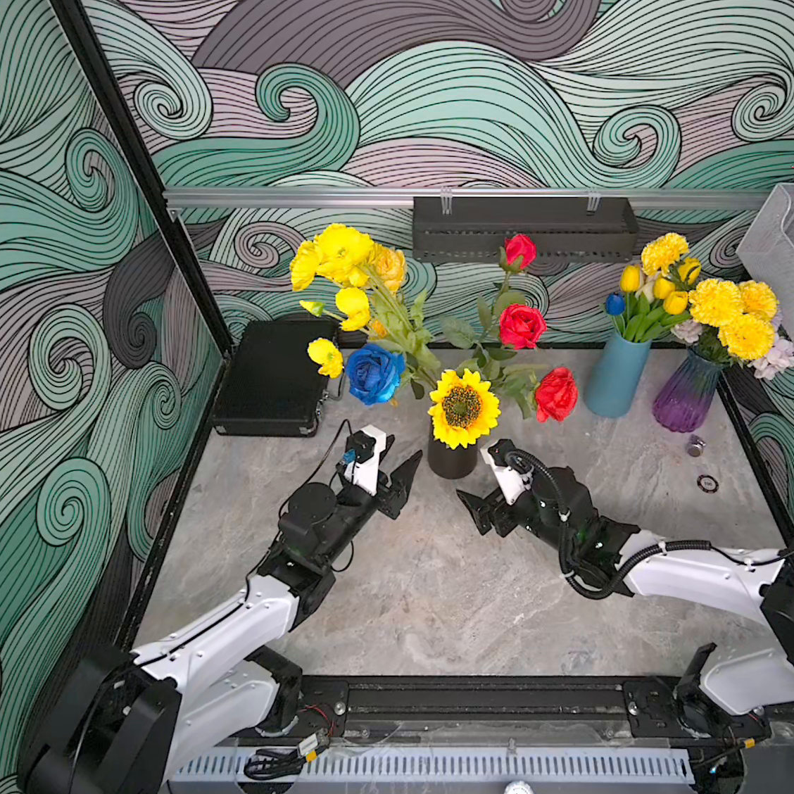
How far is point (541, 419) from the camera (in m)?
0.73
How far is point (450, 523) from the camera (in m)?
0.94
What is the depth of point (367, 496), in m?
0.70
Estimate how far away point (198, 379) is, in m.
1.16
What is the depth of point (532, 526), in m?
0.72
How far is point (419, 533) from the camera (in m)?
0.93
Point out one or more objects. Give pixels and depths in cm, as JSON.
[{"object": "teal ceramic vase", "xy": [613, 386], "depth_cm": 102.4}, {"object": "yellow tulip bouquet", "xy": [639, 310], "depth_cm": 89.3}]
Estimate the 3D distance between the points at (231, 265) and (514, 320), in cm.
75.7
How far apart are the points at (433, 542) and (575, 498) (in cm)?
37.3
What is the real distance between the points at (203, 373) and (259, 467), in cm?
30.5
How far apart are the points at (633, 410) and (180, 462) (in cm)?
97.0
